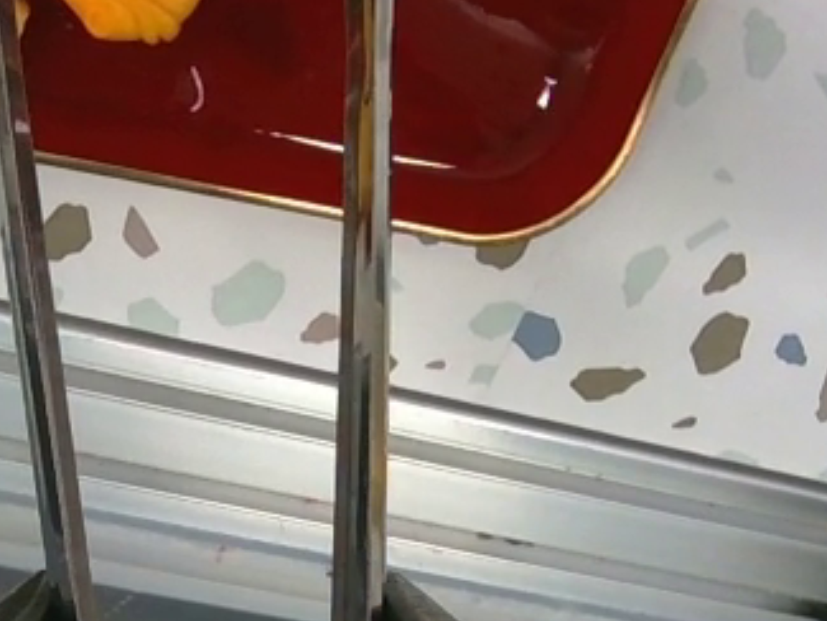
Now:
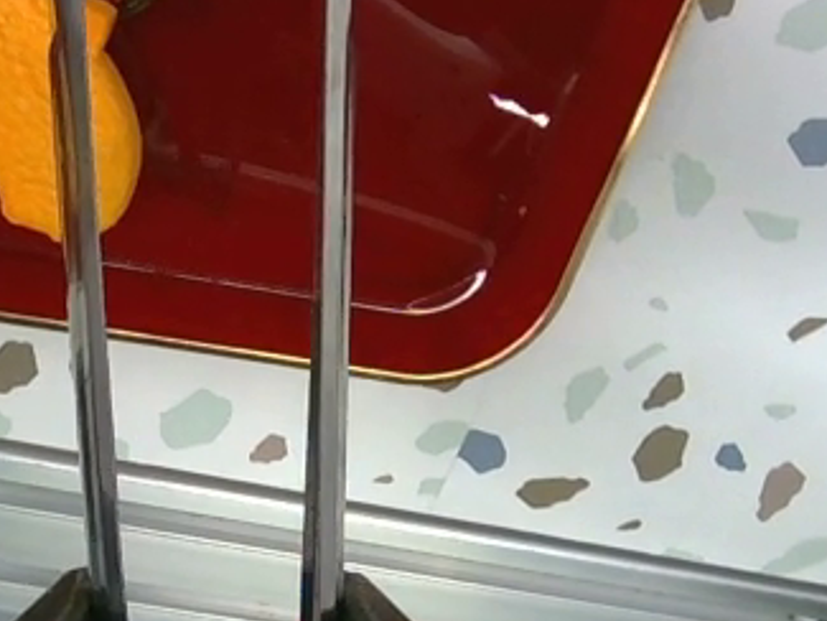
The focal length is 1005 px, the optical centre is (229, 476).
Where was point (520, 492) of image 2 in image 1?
[574, 382]
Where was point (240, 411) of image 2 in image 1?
[293, 286]
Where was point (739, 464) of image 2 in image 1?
[799, 357]
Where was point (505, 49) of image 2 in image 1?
out of view
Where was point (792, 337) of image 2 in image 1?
out of view
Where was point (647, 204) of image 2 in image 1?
[716, 65]
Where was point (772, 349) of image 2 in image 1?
out of view
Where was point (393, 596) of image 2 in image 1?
[440, 495]
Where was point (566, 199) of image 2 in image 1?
[635, 48]
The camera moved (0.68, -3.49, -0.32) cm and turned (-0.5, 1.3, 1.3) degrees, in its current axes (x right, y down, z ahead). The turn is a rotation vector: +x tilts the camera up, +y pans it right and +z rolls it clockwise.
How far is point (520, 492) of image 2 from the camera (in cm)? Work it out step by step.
Same point in image 1: (574, 382)
Lens distortion: small
Without the rotation = (574, 382) rotated by (0.5, -1.3, -1.3) degrees = (547, 366)
Parallax in y = 366 − 492 = -126 px
Pixels from centre = 366 − 476 = -110 px
Depth = (focal length × move down − pixels from centre × move ahead) / parallax = (1005 × (-3.49) − (-110) × (-0.32)) / (-126) = (-3507.45 − 35.2) / (-126) = -3542.65 / (-126) = 28.1 cm
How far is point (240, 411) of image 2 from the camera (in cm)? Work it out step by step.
Same point in image 1: (293, 286)
Lens distortion: small
Without the rotation = (293, 286) rotated by (0.5, -1.3, -1.3) degrees = (266, 276)
Parallax in y = 276 − 411 = -135 px
Pixels from centre = 276 − 476 = -200 px
Depth = (focal length × move down − pixels from centre × move ahead) / parallax = (1005 × (-3.49) − (-200) × (-0.32)) / (-135) = (-3507.45 − 64) / (-135) = -3571.45 / (-135) = 26.5 cm
